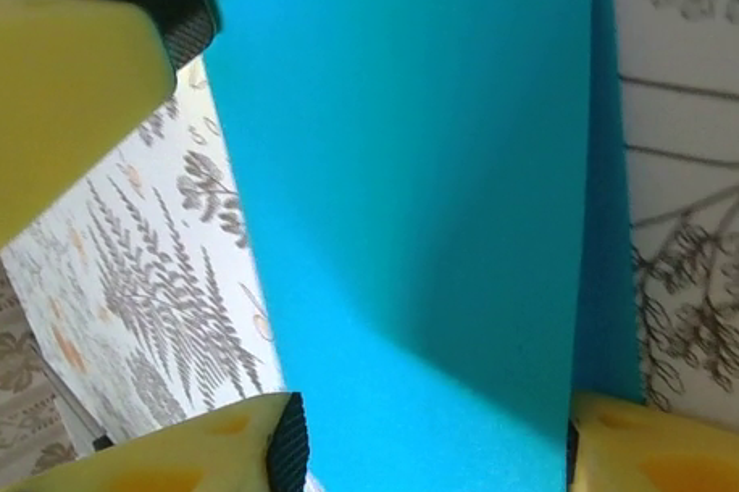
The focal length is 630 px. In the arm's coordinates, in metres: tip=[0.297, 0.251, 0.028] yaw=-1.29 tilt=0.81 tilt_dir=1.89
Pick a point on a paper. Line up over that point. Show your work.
Paper: pixel (410, 81)
Where the gripper would land: (492, 364)
Gap right in the image ≈ -0.018 m
Gap up in the image ≈ 0.045 m
Image right, in the arm's axes = (cos(yaw), sin(yaw)) = (cos(-1.29), sin(-1.29)) = (0.277, -0.961)
Image up, in the arm's axes = (-sin(yaw), cos(yaw)) = (0.961, 0.277)
Move = gap right × image right + gap up × image up = -0.018 × (0.277, -0.961) + 0.045 × (0.961, 0.277) = (0.038, 0.030) m
Goal = tip + move = (0.297, 0.251) + (0.038, 0.030) = (0.335, 0.281) m
Distance to move = √(0.038² + 0.030²) = 0.048 m
Lined up before the move (within 0.02 m)? 0.048 ≥ 0.02, so no
